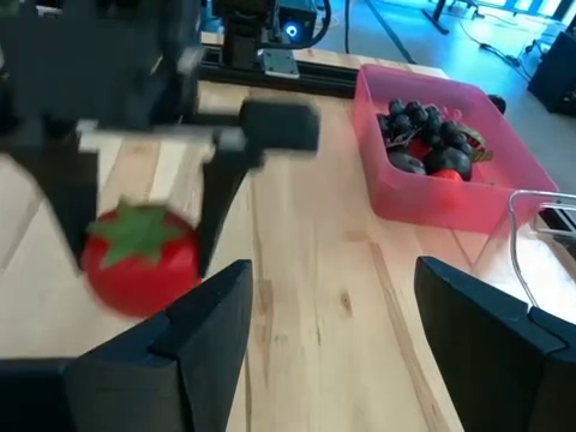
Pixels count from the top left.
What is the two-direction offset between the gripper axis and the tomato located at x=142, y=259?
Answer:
left: 9.2 centimetres, then down: 3.5 centimetres
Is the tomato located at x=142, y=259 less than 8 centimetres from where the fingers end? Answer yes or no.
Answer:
no
